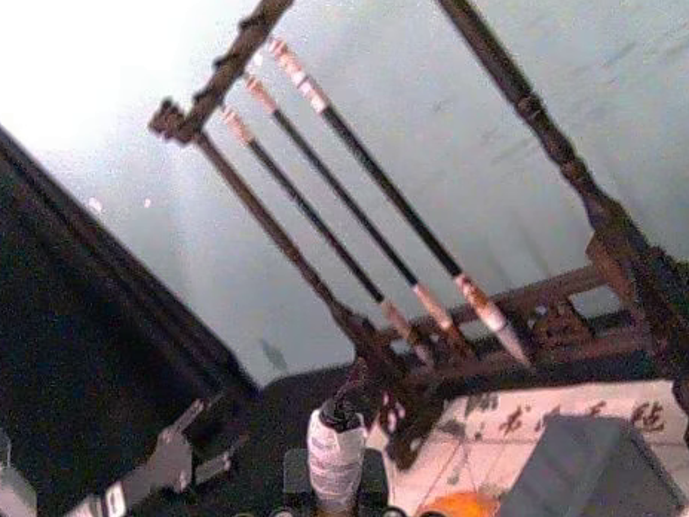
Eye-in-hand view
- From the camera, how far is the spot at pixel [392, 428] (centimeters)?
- 50.7 centimeters
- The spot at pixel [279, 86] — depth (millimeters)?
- 554 millimeters
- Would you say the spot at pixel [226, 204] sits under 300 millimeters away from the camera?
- No
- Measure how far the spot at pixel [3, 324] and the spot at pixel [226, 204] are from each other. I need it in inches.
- 19.6 inches
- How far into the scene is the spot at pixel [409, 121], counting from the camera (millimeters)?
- 496 millimeters
